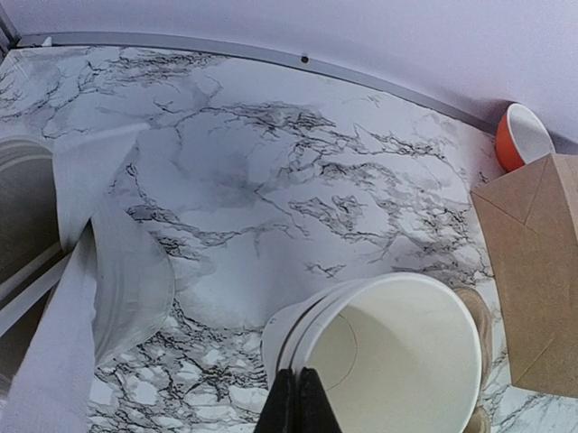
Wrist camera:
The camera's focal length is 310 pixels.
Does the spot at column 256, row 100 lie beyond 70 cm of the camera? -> nope
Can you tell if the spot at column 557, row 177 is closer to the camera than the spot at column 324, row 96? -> yep
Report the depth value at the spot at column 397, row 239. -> It's roughly 28.7 cm from the lens.
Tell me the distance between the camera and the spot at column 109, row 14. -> 26.3 cm from the camera.
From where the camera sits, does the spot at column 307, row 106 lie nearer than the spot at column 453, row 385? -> nope
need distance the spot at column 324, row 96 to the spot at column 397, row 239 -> It's about 16.8 cm.
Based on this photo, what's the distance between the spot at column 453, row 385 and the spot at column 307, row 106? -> Close to 27.7 cm.
